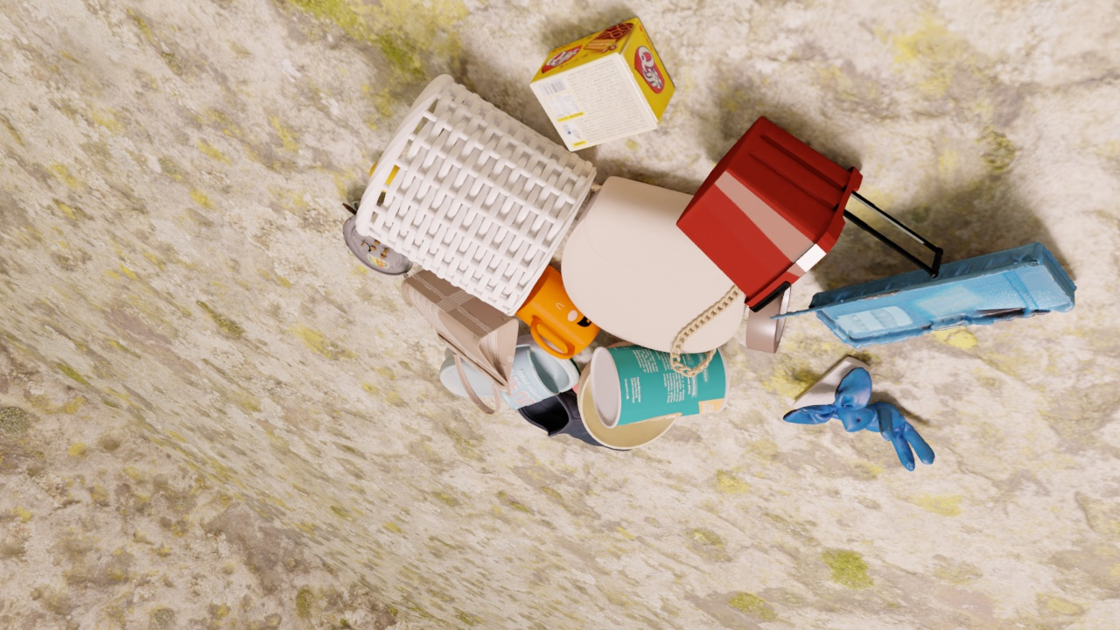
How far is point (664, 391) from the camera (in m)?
0.948
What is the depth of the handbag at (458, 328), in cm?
106.2
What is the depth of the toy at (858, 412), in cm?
96.8
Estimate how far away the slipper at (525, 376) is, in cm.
115.2
